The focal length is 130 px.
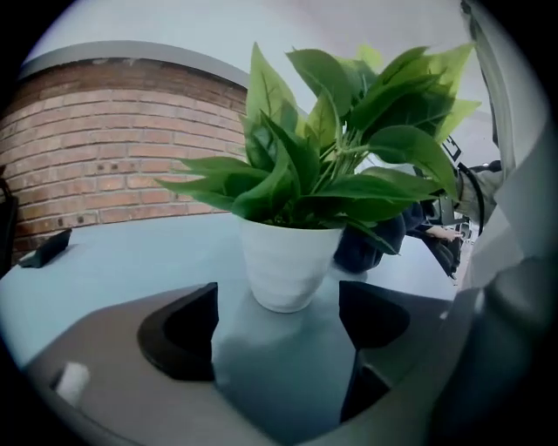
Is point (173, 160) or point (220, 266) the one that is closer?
point (220, 266)

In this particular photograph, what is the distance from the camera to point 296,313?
132 millimetres

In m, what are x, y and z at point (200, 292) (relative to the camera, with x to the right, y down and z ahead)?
(-0.052, 0.047, 0.073)

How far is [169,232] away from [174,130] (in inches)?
16.46

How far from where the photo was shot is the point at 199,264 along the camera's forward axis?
0.200 m

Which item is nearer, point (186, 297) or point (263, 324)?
point (186, 297)

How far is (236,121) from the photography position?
554mm

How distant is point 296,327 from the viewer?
113mm

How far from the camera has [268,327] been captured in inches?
4.36

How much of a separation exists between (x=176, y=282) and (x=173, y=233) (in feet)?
0.712

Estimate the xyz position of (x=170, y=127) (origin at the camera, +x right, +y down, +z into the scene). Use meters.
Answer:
(-0.430, -0.372, 0.365)

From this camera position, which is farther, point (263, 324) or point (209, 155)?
point (209, 155)

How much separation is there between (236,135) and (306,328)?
755mm

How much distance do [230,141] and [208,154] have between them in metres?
0.132

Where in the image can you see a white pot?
(289, 260)

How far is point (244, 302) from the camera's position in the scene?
0.140 meters

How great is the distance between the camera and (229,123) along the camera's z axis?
21.03 inches

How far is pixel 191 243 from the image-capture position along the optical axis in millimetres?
269
